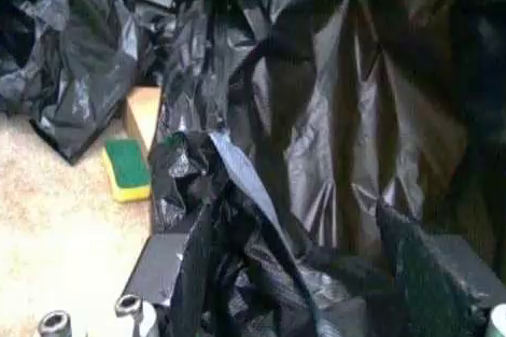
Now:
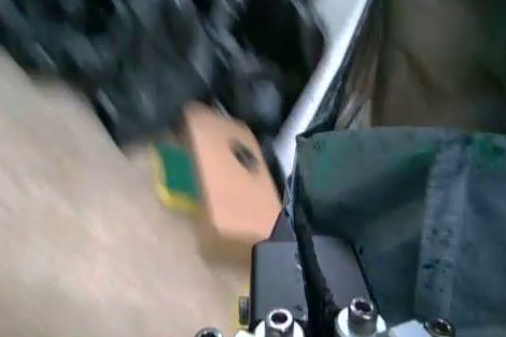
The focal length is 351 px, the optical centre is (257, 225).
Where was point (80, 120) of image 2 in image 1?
[23, 149]
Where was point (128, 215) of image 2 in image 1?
[88, 226]
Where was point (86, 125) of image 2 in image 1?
[31, 152]
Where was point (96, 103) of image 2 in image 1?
[37, 128]
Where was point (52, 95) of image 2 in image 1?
out of view
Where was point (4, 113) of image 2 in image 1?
out of view
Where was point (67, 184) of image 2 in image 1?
[23, 219]
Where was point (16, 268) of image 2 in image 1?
out of view
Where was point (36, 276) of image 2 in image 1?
[12, 315]
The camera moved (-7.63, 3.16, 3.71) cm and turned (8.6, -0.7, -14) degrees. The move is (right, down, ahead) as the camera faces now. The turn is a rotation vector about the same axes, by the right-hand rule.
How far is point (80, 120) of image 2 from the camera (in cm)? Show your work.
In image 1: (23, 149)
Lens distortion: small, but non-square pixels can throw off triangulation
Estimated depth ≈ 59.6 cm
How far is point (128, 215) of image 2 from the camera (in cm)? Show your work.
In image 1: (88, 226)
Lens distortion: small
Without the rotation = (88, 226) rotated by (-8.6, 0.7, 14) degrees = (91, 238)
Parallax in x = 91 - 128 = -37 px
Pixels from centre = 91 - 257 = -166 px
Depth = (focal length · move right - pixels from centre · move ahead) / parallax = (351 · (-7.63) - (-166) · 3.71) / (-37) = (-2678.13 - (-615.86)) / (-37) = -2062.27 / (-37) = 55.7 cm
